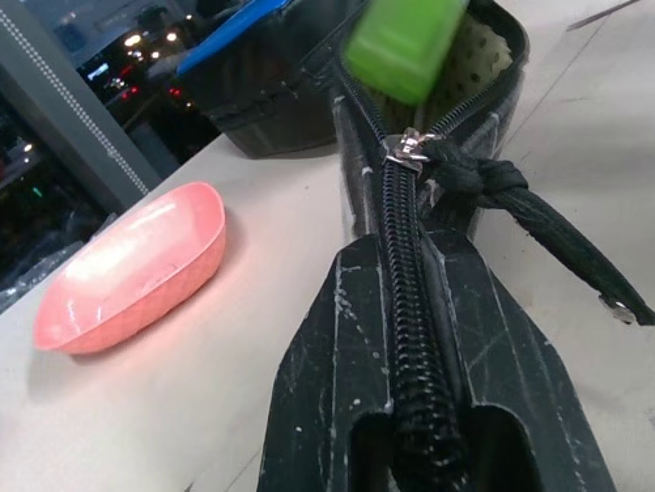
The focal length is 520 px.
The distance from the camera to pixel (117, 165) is 34.5 inches.
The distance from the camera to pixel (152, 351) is 13.8 inches.
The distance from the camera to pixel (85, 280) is 16.6 inches.
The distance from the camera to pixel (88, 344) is 13.8 inches.
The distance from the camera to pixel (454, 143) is 4.0 inches.
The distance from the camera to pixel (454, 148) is 3.9 inches.
